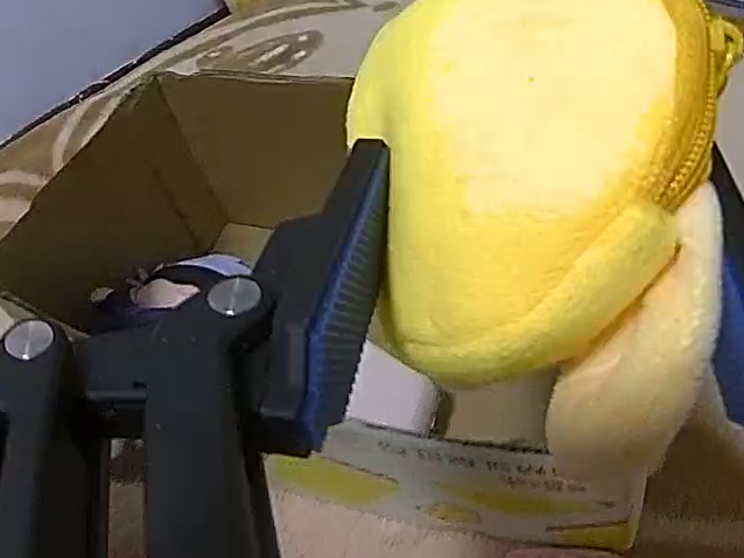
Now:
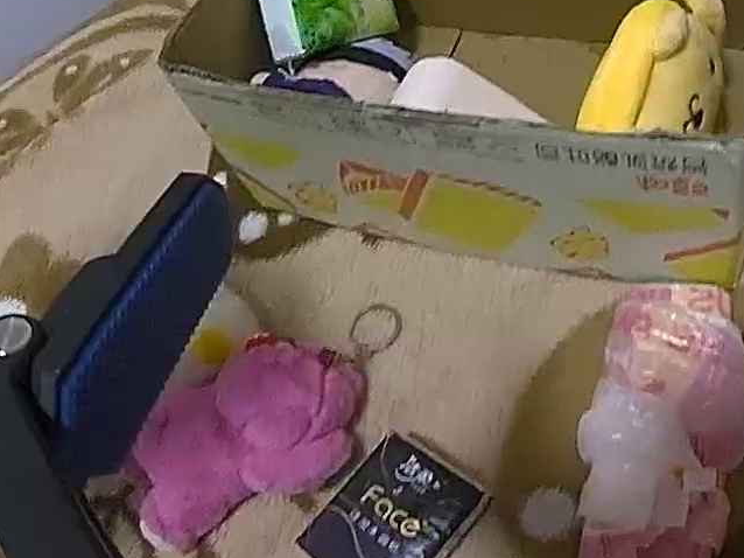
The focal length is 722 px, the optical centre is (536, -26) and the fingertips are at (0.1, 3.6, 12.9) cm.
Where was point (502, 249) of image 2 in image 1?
[366, 503]
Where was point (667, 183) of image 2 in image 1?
[537, 483]
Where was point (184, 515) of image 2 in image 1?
out of view
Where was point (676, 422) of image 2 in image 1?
out of view
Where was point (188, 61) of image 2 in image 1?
[11, 288]
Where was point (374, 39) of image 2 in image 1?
[232, 255]
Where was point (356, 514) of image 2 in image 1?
out of view
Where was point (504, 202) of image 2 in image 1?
[357, 474]
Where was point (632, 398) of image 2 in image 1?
out of view
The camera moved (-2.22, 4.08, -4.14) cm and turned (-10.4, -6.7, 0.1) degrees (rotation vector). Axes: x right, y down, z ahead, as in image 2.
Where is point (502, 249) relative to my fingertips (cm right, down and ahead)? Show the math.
Same point in image 1: (366, 503)
Lens distortion: too large to triangulate
Depth ≈ 29.4 cm
Right of the camera ≈ -1.5 cm
Down from the camera ≈ 11.8 cm
From the fingertips = (right, down, depth) − fingertips = (-1.5, 11.8, 29.4) − (0.1, 3.6, 12.9) = (-1.6, 8.2, 16.5) cm
If I closed now, would that point be between the fingertips? no
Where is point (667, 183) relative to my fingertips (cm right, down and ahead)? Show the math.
Same point in image 1: (537, 483)
Lens distortion: too large to triangulate
Depth ≈ 22.8 cm
Right of the camera ≈ 4.3 cm
Down from the camera ≈ 6.9 cm
From the fingertips = (right, down, depth) − fingertips = (4.3, 6.9, 22.8) − (0.1, 3.6, 12.9) = (4.2, 3.3, 9.9) cm
If I closed now, would that point be between the fingertips? no
